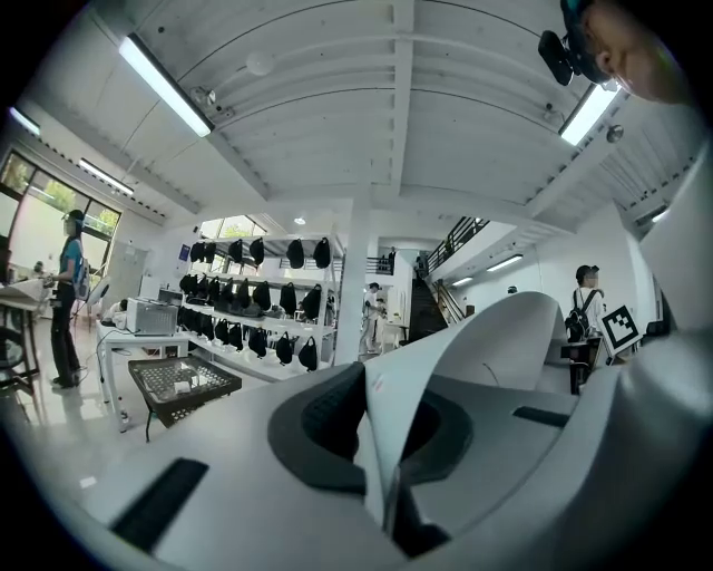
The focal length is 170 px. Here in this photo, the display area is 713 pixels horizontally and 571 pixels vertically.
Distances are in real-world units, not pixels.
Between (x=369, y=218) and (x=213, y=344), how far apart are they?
7.488 ft

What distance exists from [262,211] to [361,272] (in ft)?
6.292

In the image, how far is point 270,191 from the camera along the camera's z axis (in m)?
2.194

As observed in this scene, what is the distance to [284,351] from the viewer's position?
1.226m

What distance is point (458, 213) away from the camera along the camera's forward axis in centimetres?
193.1

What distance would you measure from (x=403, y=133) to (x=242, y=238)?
6.011 ft

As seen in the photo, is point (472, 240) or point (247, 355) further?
point (472, 240)

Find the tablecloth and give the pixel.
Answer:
[468,358]

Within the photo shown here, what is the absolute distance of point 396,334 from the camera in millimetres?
3437

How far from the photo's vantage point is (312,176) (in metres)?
1.949

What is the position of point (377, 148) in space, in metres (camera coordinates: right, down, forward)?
(0.192, -1.400, 1.475)

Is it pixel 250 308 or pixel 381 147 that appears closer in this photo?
pixel 381 147

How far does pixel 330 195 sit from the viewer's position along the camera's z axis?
205.1cm

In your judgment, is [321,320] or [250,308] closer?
[321,320]

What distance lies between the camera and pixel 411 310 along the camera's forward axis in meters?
3.688

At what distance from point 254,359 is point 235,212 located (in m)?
2.447

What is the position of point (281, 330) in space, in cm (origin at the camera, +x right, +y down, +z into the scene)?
(-64.4, 39.4, 130.8)

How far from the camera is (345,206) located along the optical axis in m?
2.169
